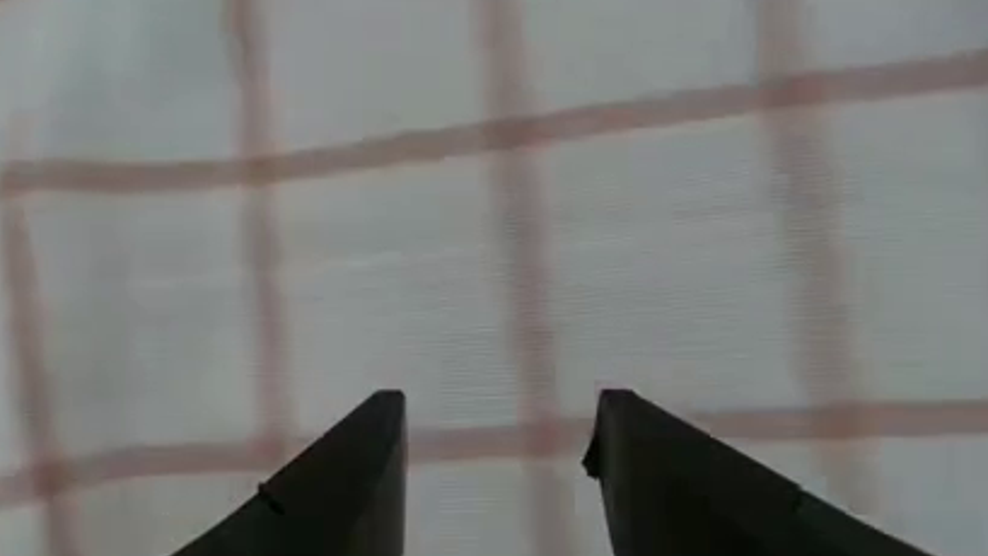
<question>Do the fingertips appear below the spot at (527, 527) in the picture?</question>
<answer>No.</answer>
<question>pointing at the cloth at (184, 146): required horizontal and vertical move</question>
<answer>The in-plane displacement between the gripper axis and the cloth amounts to 7.0 cm to the left and 2.4 cm up.</answer>
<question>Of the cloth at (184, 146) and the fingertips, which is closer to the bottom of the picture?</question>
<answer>The fingertips are closer to the bottom edge than the cloth at (184, 146).</answer>
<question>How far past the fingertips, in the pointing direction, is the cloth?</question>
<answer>Depth-wise, along the approach, the cloth lies in front of the fingers by 8.8 cm.</answer>
